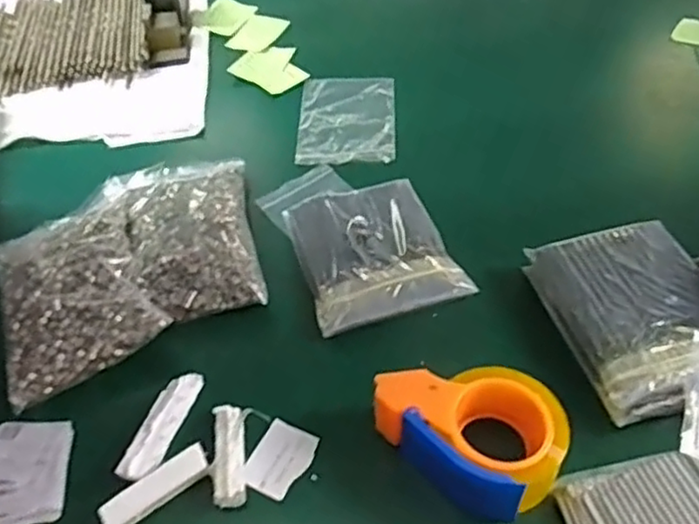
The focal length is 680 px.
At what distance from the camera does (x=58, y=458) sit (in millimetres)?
586

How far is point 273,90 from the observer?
96.3 cm

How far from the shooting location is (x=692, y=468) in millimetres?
501

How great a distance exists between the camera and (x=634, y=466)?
513 mm

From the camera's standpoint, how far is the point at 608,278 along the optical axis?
0.624 m

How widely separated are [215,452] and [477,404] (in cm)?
21.6

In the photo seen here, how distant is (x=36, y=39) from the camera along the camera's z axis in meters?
1.051

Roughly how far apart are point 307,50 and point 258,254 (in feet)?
1.445

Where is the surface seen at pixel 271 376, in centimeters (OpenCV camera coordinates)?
(-7.4, 10.8, 64.9)

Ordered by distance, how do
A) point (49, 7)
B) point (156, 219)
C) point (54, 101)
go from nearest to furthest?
point (156, 219), point (54, 101), point (49, 7)

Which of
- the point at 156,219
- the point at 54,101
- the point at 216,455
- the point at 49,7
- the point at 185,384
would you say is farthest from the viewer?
the point at 49,7

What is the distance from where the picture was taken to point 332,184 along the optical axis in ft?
2.640

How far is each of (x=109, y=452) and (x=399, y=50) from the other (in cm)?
73.7

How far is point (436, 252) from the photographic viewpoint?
0.700m

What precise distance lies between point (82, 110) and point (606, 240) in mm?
738

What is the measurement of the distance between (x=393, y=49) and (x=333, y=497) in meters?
0.730

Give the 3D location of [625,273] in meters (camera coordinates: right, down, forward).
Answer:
(0.259, 0.011, 0.630)

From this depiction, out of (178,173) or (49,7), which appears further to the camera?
(49,7)

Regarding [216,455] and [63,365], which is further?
[63,365]

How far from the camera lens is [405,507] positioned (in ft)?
1.785

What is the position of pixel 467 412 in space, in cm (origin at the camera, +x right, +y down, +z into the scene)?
(9.6, 12.3, 55.4)

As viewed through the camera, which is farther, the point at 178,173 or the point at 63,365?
the point at 178,173

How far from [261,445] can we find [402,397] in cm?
13.4
